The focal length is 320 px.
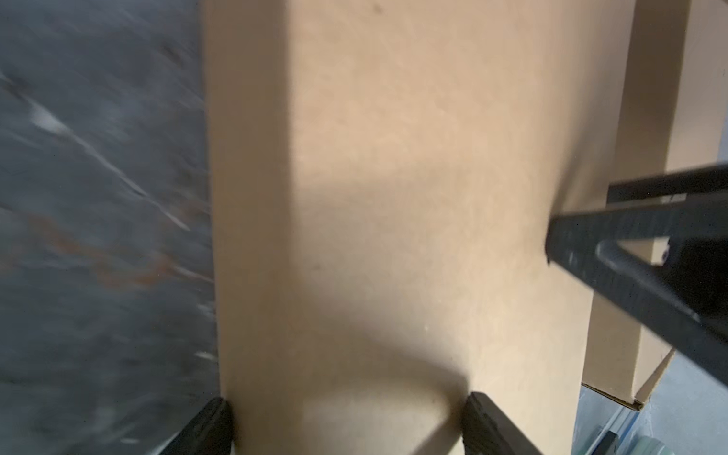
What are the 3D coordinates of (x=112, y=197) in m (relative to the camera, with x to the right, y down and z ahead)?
(-0.063, -0.007, 0.077)

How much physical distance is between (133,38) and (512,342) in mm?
134

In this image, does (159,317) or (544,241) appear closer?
(159,317)

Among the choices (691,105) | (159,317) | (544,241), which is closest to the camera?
(159,317)

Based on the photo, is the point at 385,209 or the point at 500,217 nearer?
the point at 385,209

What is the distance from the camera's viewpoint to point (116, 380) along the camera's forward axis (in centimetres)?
8.2

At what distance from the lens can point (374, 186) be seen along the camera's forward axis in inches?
2.35

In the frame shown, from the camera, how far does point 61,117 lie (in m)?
0.069

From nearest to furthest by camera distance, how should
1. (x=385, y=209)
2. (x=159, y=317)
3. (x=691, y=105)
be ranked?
(x=385, y=209), (x=159, y=317), (x=691, y=105)

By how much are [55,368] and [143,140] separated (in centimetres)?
5.6

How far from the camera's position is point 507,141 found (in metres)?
0.086

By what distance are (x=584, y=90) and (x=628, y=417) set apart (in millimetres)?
545

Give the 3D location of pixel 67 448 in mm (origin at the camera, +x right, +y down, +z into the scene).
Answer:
(-75, 52, 77)

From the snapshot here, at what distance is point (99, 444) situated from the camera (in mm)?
81

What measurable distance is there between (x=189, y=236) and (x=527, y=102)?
0.100 metres

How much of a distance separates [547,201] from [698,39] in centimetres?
21.2

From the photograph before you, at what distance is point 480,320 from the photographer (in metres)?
0.091

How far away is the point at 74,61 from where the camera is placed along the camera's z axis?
70 mm

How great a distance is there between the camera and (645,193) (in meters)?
0.155

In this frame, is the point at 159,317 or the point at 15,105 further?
the point at 159,317

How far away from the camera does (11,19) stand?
63 millimetres

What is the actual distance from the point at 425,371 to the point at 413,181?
0.044m

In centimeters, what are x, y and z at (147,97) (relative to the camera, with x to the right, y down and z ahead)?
(-5.5, -3.1, 7.9)
